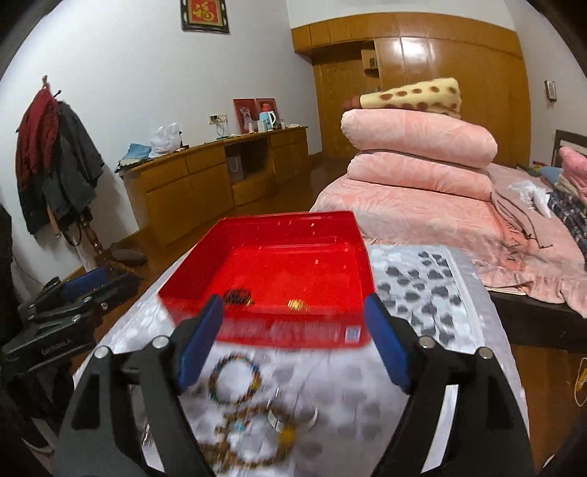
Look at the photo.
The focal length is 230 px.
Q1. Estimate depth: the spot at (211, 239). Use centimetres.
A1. 37

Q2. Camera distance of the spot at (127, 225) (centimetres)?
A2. 150

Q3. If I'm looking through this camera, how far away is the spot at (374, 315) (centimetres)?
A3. 10

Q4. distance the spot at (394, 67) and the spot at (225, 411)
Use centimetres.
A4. 346

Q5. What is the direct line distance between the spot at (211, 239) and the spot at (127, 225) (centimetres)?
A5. 169

